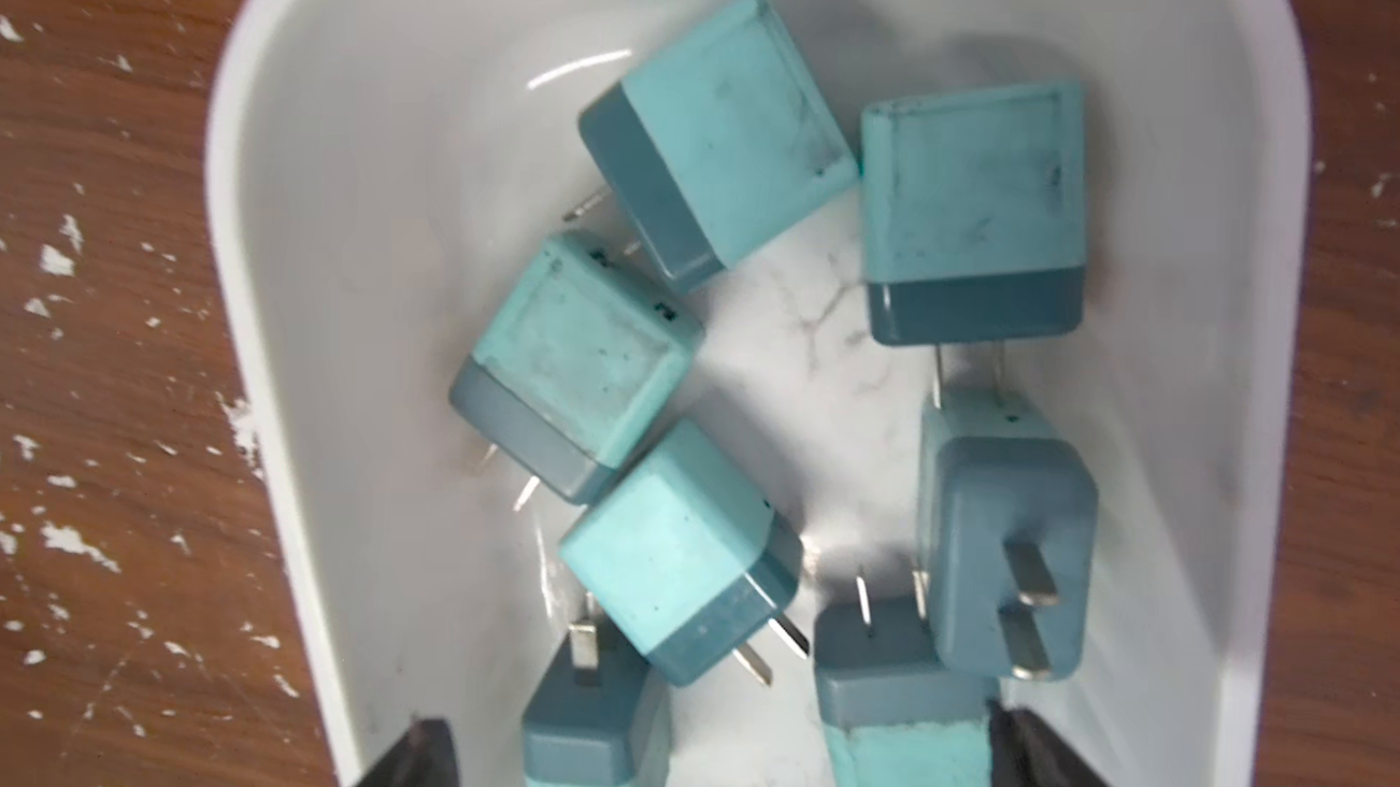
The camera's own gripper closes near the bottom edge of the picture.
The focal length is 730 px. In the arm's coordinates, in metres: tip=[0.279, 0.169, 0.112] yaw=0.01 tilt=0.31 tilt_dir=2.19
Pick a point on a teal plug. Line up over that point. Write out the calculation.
Teal plug: at (684, 551)
Where the gripper would land: (742, 522)
Offset right in the picture ≈ -0.013 m
Offset up in the picture ≈ -0.006 m
Picture right, in the arm's axes = (cos(yaw), sin(yaw)) = (cos(0.01), sin(0.01)) = (1.000, 0.010)
Picture up, in the arm's axes = (-sin(yaw), cos(yaw)) = (-0.010, 1.000)
Move = offset right * picture right + offset up * picture up = -0.013 * (1.000, 0.010) + (-0.006) * (-0.010, 1.000) = (-0.013, -0.006) m
Target = tip + move = (0.279, 0.169) + (-0.013, -0.006) = (0.266, 0.163) m
Distance to move = sqrt((-0.013)^2 + (-0.006)^2) = 0.014 m
Lined up already (within 0.02 m)? 0.014 < 0.02, so yes
